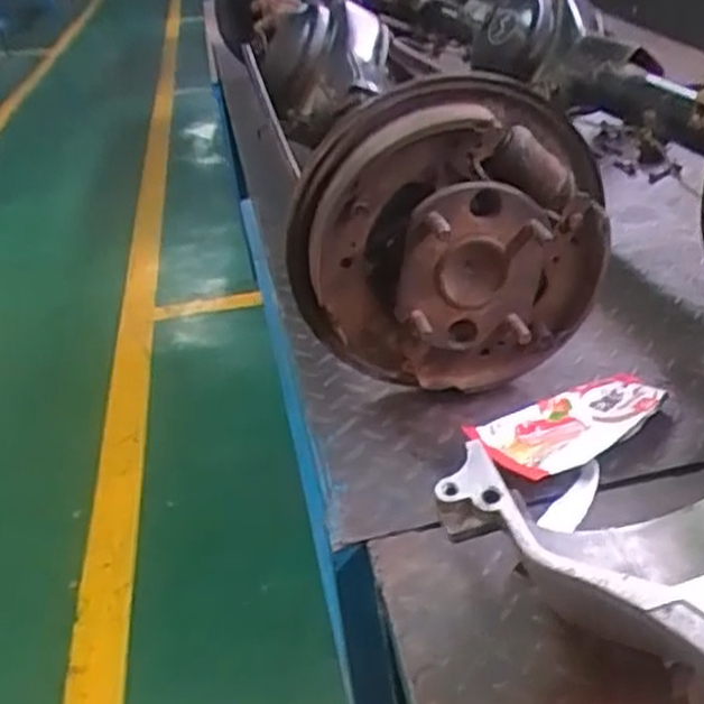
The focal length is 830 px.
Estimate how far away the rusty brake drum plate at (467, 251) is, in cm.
69.8
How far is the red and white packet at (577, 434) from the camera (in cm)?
67.7
